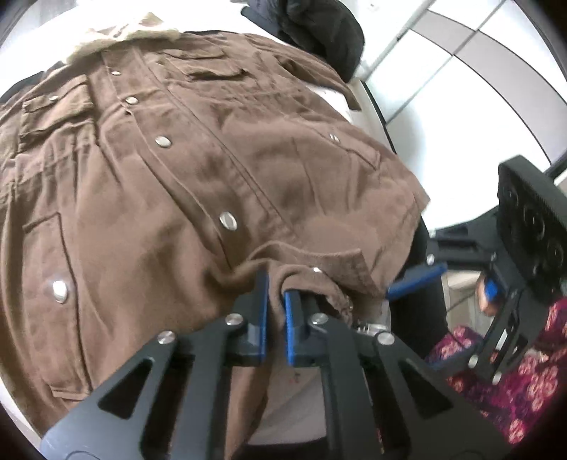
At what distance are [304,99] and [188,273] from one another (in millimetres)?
293

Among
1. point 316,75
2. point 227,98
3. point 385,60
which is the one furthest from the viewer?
point 385,60

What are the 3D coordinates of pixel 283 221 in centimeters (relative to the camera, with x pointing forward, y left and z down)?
(17.4, -0.7, -0.4)

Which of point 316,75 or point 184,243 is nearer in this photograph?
point 184,243

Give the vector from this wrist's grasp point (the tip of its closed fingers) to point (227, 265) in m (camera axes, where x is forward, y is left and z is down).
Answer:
(0.006, 0.030, -0.010)

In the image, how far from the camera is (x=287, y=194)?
0.617ft

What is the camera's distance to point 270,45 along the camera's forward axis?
1.210 feet

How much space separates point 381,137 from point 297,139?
1.205 m

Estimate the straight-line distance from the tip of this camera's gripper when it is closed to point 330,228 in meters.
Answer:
0.082

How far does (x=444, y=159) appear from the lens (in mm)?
821

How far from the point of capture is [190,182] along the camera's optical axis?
15.1 centimetres

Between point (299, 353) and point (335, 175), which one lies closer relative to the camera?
point (299, 353)

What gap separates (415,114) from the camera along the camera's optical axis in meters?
0.948

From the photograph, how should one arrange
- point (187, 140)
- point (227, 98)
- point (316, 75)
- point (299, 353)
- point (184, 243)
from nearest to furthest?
point (299, 353), point (184, 243), point (187, 140), point (227, 98), point (316, 75)

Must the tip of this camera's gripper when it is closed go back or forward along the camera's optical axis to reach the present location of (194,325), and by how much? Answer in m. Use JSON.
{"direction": "back", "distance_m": 0.023}

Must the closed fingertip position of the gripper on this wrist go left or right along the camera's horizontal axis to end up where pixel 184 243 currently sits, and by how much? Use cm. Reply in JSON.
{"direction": "left", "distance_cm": 5.7}

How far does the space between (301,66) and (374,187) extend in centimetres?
31.9

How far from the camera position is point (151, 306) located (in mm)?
102

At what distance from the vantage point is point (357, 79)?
1334 millimetres

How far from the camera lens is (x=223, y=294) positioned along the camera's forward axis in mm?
124

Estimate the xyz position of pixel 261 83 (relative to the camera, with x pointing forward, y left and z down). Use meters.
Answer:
(0.269, 0.020, -0.209)

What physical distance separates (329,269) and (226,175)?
10.9cm

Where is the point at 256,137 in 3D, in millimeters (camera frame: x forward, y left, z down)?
(201, 18, -87)

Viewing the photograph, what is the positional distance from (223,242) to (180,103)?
168mm

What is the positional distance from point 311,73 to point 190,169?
0.386m

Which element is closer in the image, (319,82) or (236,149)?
(236,149)

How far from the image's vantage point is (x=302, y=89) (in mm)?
299
